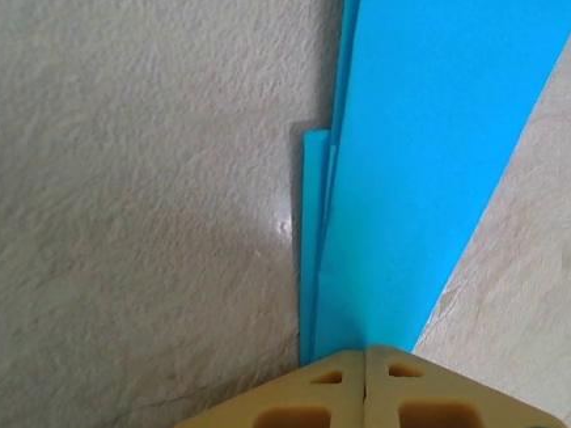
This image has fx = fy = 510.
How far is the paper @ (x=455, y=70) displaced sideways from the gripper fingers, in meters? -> It's 0.015 meters right.
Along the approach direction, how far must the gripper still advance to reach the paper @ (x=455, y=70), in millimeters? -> Approx. 16 millimeters.
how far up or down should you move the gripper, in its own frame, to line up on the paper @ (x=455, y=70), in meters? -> The gripper should go 0.052 meters up.
